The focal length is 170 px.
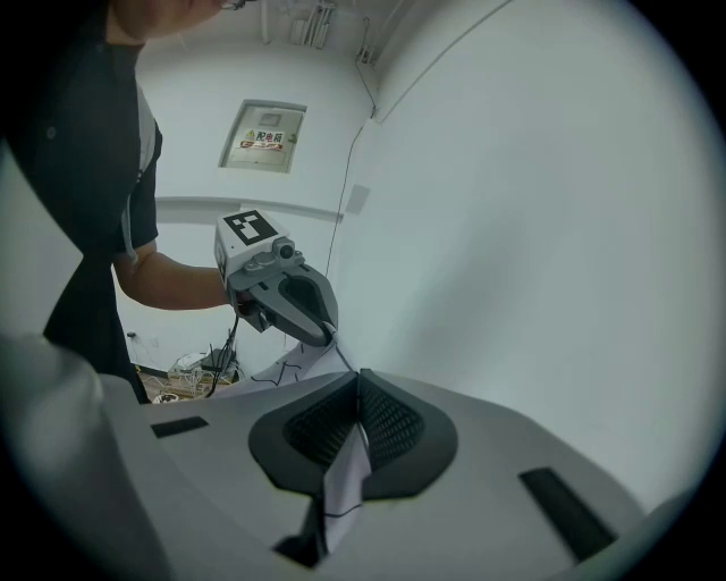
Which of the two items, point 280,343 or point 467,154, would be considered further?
point 280,343

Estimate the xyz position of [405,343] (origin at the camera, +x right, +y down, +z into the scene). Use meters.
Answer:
(0.140, 0.182, 0.543)

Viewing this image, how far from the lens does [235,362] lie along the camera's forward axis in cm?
109.0

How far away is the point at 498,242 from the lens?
0.965 ft

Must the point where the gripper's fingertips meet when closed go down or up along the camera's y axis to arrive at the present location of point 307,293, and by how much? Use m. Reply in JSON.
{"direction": "up", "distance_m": 0.047}

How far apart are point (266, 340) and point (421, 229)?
4.196ft

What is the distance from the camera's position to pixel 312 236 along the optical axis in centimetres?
109.8

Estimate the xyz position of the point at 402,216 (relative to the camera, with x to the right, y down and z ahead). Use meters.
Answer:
(0.152, -0.280, 0.628)

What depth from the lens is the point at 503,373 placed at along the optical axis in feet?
0.840

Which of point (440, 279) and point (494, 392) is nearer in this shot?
point (494, 392)

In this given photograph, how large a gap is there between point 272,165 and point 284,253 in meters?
1.141

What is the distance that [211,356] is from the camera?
3.334ft

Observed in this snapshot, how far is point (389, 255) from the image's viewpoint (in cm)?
68.4

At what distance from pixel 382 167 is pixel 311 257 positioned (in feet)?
2.311

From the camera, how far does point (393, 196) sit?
69.5 centimetres

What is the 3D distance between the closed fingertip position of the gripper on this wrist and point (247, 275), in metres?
0.159

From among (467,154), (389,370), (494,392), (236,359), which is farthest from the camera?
(236,359)

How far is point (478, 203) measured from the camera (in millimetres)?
337

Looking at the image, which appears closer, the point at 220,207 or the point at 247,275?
the point at 247,275

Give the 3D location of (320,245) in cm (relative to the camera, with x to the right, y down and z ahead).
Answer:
(-28.9, -28.9, 112.7)

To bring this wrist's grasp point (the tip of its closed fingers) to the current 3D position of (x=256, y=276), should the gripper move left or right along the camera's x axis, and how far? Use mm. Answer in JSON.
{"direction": "left", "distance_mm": 117}

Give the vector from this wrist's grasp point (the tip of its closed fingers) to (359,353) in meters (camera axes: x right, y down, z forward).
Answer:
(-0.013, 0.270, 0.711)

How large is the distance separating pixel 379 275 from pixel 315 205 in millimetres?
658

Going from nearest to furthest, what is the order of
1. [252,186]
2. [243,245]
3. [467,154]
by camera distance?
[243,245], [467,154], [252,186]

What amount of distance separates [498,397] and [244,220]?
517mm

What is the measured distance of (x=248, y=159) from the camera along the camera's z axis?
33.12 inches

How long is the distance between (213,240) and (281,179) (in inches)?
25.31
